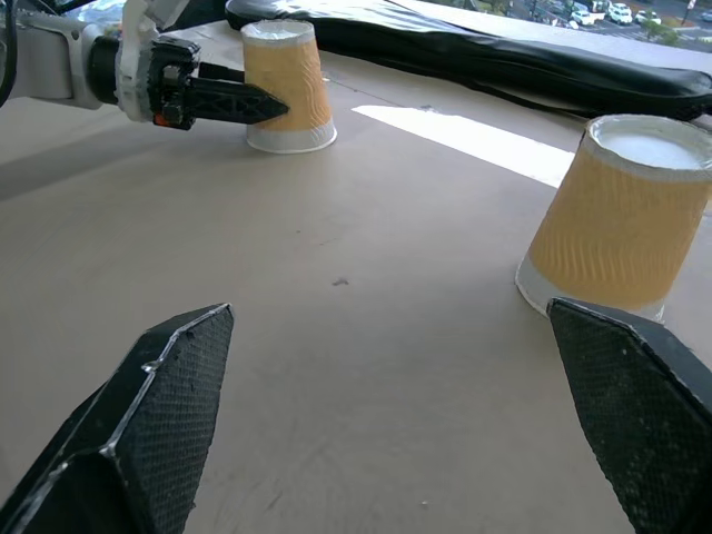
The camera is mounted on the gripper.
- How far apart are the surface at column 228, row 282 and the surface at column 198, row 365 in real space, point to point? A rough figure will do. Tell me briefly.
- About 17 cm.
- If you measured from the camera, would the surface at column 433, row 474 or the surface at column 700, row 307 be closer? Answer in a sentence.
- That would be the surface at column 433, row 474.
- What depth would a depth sensor at the camera report for the surface at column 586, row 76? A rough figure will do. Answer in a sentence.
- It's about 39 cm away.
- Is the surface at column 198, row 365 or the surface at column 607, row 187 the nearer one? Answer in a sentence.
- Pretty sure it's the surface at column 198, row 365.
- Would you say the surface at column 228, row 282 sits under 10 cm away from the camera? (Y/N)
- N.
- If you measured straight from the surface at column 433, row 474 to the surface at column 700, row 307 with a ruler, what would you get? A rough figure will do. Answer in a sentence.
- That's roughly 16 cm.
- Compute the depth of the surface at column 316, row 477 in camera coordinates. A rough figure will do. Tell me briefly.
- 16 cm from the camera.
- Estimate the real-world distance between the surface at column 607, row 187 and the surface at column 316, row 477. A rough figure will do. Answer in a sentence.
- I get 16 cm.
